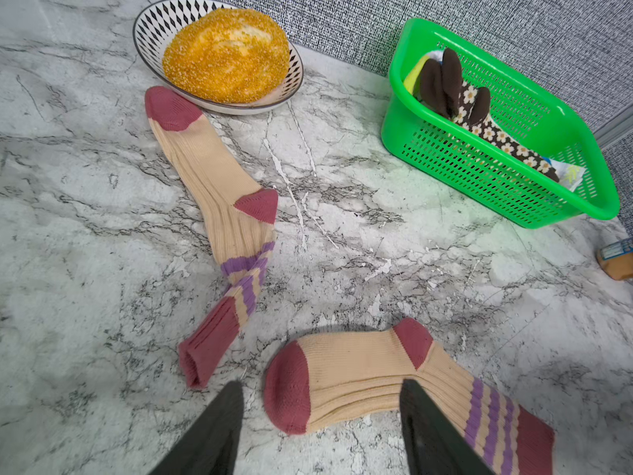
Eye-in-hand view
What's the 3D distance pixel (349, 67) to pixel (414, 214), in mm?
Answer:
297
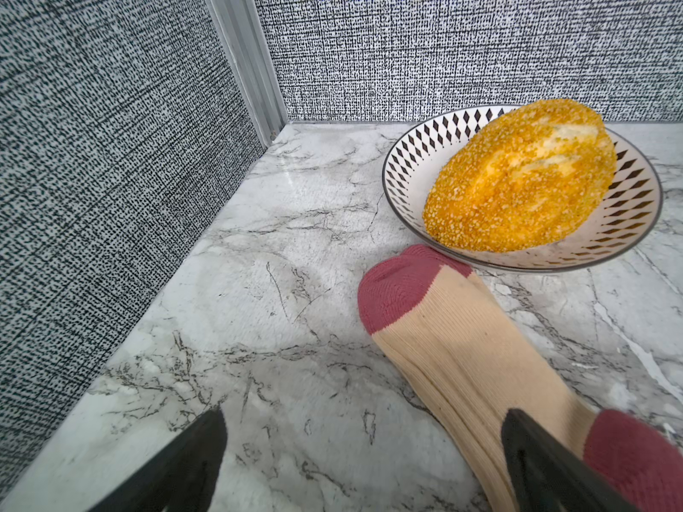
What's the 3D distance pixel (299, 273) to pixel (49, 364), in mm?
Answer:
204
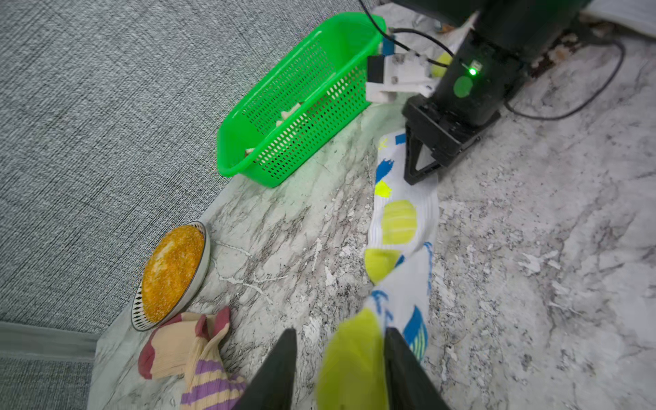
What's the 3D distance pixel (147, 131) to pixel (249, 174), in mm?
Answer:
302
